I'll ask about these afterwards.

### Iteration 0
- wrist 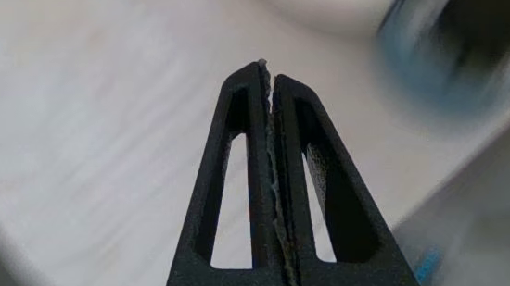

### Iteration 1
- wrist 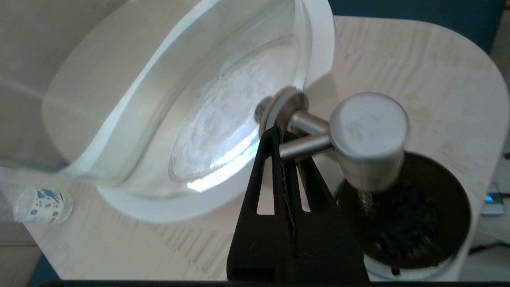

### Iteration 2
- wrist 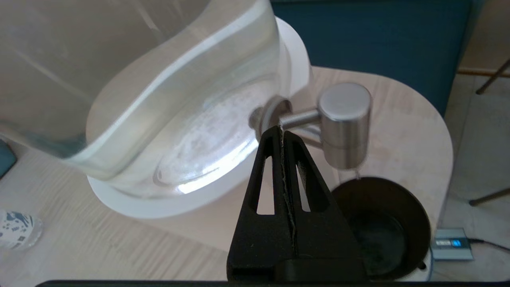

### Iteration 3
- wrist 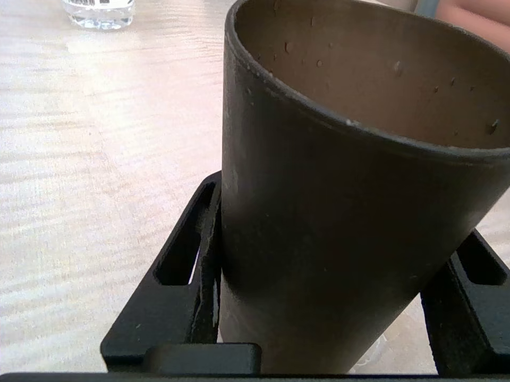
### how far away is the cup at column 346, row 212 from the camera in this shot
58 millimetres.

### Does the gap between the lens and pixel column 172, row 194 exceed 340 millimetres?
No.

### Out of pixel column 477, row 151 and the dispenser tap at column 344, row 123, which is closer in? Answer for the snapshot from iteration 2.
The dispenser tap at column 344, row 123.

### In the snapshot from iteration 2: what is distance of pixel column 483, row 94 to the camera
1098 millimetres.

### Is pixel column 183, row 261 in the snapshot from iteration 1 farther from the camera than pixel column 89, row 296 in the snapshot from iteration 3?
Yes.

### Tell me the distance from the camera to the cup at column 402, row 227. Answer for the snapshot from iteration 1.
174 millimetres.

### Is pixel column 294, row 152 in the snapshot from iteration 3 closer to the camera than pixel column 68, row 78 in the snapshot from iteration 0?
Yes.

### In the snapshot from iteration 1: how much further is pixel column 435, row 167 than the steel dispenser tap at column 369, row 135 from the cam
89 millimetres.

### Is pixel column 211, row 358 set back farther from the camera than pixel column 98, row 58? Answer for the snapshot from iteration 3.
No.

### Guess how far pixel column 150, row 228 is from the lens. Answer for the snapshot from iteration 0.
403 millimetres.

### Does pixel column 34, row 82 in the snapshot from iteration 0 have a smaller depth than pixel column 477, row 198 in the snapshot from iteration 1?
No.

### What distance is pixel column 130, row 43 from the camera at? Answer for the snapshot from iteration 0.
457 millimetres.

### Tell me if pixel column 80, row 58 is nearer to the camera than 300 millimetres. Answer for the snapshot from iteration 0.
No.

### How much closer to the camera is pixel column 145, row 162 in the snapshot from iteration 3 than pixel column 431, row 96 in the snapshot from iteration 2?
496 millimetres.

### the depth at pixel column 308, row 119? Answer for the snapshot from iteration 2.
130 millimetres.

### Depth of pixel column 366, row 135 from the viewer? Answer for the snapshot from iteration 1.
83 millimetres.

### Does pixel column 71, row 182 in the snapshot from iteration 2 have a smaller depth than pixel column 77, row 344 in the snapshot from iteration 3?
No.

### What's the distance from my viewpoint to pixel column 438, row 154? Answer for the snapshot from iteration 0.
471 millimetres.

